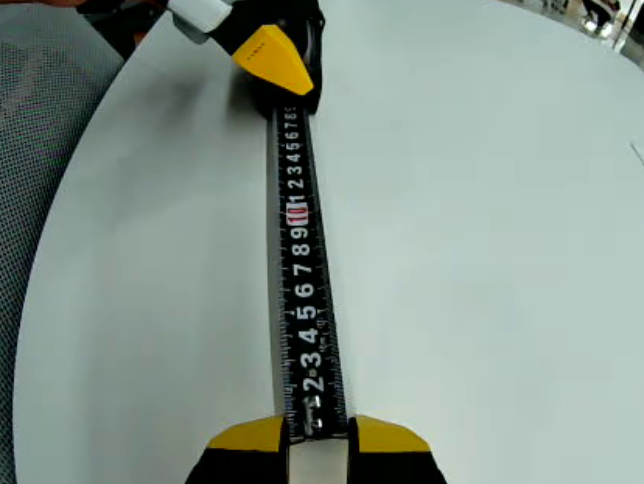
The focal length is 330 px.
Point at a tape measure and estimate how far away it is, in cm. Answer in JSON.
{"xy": [307, 326], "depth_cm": 12.6}
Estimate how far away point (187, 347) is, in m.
0.142
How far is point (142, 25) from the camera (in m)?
0.824
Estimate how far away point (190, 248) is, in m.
0.167
